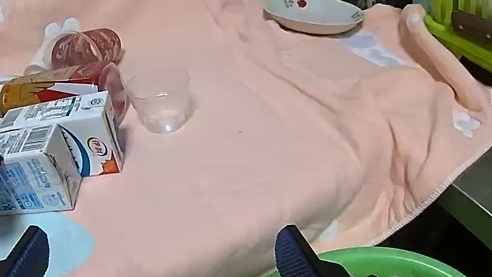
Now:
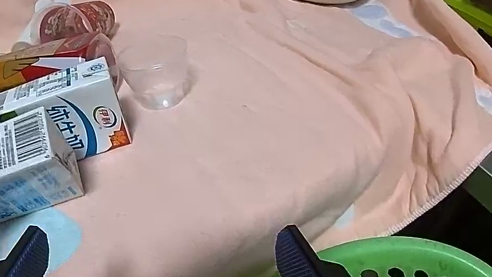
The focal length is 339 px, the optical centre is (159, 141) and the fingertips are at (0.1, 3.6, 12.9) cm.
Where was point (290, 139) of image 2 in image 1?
[278, 162]
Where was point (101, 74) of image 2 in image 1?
[97, 109]
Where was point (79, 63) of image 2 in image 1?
[87, 92]
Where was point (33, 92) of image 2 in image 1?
[39, 115]
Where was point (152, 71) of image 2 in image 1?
[156, 98]
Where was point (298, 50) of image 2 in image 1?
[289, 79]
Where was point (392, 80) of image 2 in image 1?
[373, 107]
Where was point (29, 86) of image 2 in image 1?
[38, 109]
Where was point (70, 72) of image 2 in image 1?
[74, 102]
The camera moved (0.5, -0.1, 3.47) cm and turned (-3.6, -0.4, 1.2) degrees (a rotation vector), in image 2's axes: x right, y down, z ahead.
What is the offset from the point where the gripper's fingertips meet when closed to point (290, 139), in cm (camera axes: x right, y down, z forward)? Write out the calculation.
In image 1: (278, 162)
Lens distortion: small
Without the rotation = (278, 162) rotated by (3.6, 0.4, -1.2) degrees = (281, 138)
Parallax in x = 281 - 290 = -9 px, too small to triangulate
Estimated depth: about 23.8 cm
Right of the camera: about 9.7 cm
Down from the camera: about -0.1 cm
Offset = (right, down, depth) - fingertips = (9.7, -0.1, 23.8) - (0.1, 3.6, 12.9) = (9.6, -3.7, 10.9) cm
If I closed now, would that point be between the fingertips? no
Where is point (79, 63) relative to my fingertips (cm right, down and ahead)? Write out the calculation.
In image 1: (87, 92)
Lens distortion: too large to triangulate
Estimated depth: about 28.6 cm
Right of the camera: about -7.0 cm
Down from the camera: about -6.9 cm
Offset = (right, down, depth) - fingertips = (-7.0, -6.9, 28.6) - (0.1, 3.6, 12.9) = (-7.1, -10.5, 15.7) cm
If I closed now, would that point be between the fingertips? no
